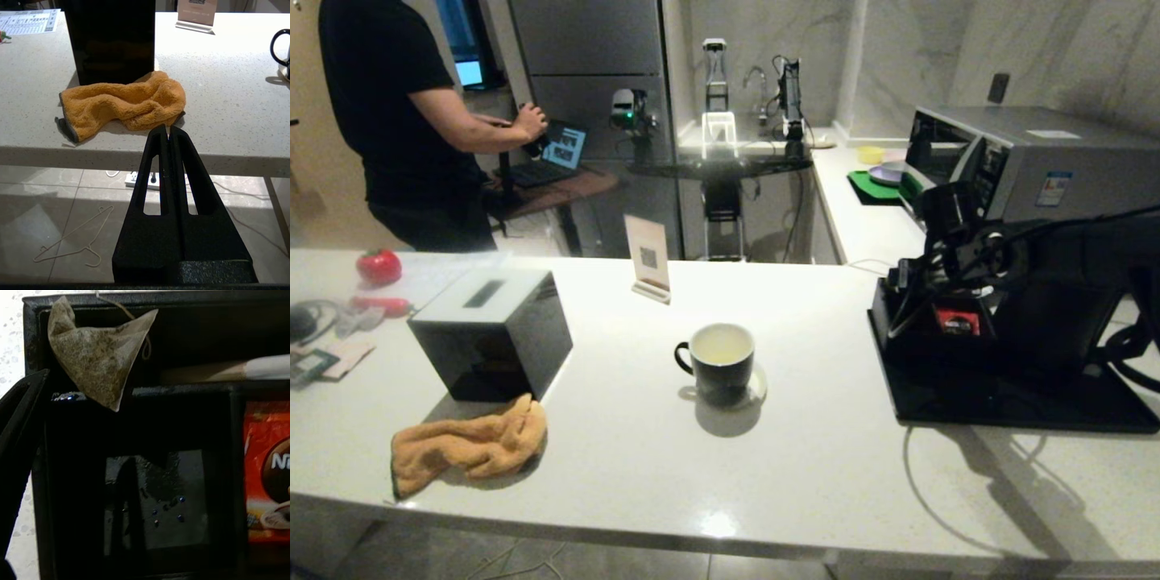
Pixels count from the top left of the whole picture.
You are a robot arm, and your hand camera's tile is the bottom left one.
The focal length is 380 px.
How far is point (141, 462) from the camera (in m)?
0.210
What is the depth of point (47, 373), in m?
0.117
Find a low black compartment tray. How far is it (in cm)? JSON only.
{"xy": [221, 310], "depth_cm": 15.2}
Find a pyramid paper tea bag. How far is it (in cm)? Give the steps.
Pixel: (94, 351)
Opposite edges: (48, 336), (134, 360)
Span in the image = sqrt((134 - 48)^2 + (360 - 336)^2) = 89 px
Actual span: about 3.2 cm
Depth = focal length * actual span / span in the image = 380 * 3.2 / 89 = 13.7 cm
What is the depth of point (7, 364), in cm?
23.0
